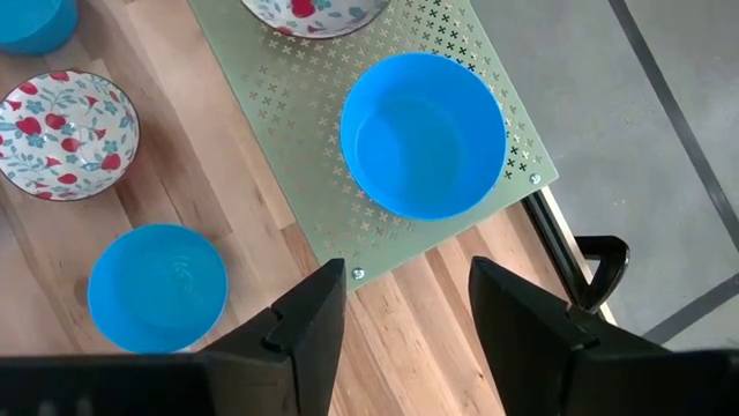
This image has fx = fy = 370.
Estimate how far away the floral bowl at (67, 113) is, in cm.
34.4
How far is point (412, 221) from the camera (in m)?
0.297
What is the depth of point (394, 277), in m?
0.428
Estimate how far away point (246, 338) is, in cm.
6.1
